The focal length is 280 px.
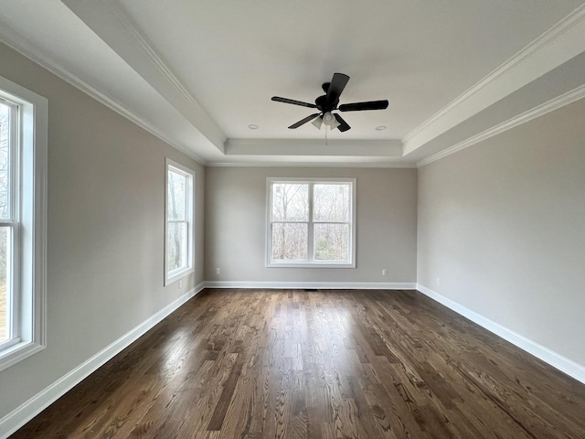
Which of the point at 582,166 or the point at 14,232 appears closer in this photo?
the point at 14,232

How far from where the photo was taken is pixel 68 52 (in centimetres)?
187

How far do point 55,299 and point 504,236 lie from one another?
4491mm

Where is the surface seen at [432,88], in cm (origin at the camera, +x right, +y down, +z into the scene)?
(144, -135, 289)

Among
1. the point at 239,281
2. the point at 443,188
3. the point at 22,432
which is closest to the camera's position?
the point at 22,432

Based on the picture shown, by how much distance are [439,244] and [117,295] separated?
186 inches

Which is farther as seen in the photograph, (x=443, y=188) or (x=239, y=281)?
(x=239, y=281)

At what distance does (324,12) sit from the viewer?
186cm

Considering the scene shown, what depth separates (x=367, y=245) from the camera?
5.54 metres

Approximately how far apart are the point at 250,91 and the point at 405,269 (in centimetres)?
438

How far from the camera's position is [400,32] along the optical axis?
204 centimetres

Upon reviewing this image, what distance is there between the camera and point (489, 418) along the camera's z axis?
1953 millimetres

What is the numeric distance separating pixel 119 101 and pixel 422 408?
3.67 meters

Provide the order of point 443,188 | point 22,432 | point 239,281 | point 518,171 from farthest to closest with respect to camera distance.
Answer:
point 239,281 → point 443,188 → point 518,171 → point 22,432

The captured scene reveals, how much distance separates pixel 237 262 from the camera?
218 inches

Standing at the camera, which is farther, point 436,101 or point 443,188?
point 443,188

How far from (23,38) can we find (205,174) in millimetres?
3758

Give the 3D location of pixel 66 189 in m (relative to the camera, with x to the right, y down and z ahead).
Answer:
(-1.76, -0.23, 2.18)

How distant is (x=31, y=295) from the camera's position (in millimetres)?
1899

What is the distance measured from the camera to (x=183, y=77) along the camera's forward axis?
272cm

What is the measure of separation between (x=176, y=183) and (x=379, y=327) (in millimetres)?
3669

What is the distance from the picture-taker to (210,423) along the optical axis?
6.09ft

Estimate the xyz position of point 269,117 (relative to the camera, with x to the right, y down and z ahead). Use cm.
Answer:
(-31, -137, 378)
